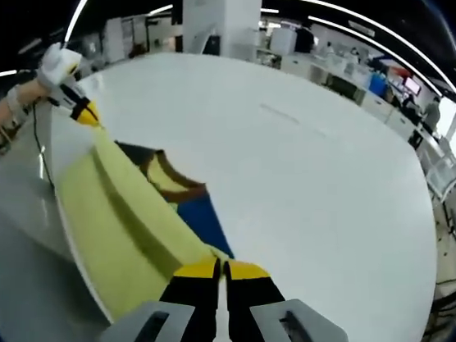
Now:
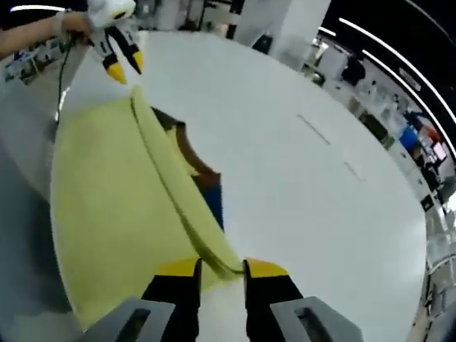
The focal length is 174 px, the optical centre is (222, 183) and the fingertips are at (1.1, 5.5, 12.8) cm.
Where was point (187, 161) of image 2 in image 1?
[174, 182]
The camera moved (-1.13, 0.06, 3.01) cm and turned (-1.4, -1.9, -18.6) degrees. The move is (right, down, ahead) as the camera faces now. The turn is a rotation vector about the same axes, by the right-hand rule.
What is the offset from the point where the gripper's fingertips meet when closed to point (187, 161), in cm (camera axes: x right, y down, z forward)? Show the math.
In image 1: (174, 182)
Lens distortion: small
Corrected for the turn = (174, 182) rotated by (1.4, 1.9, 18.6) degrees = (183, 164)
Parallax in x = 183 - 187 = -4 px, too small to triangulate
Estimated depth ≈ 23.5 cm
Right of the camera = (x - centre x) * depth / focal length = (187 - 222) * 23.5 / 174 = -4.7 cm
Down from the camera = (y - centre y) * depth / focal length = (161 - 183) * 23.5 / 174 = -3.0 cm
From the fingertips = (right, down, depth) - fingertips = (-4.7, -3.0, 23.5) - (1.1, 5.5, 12.8) = (-5.8, -8.5, 10.7) cm
Between the fingers? no
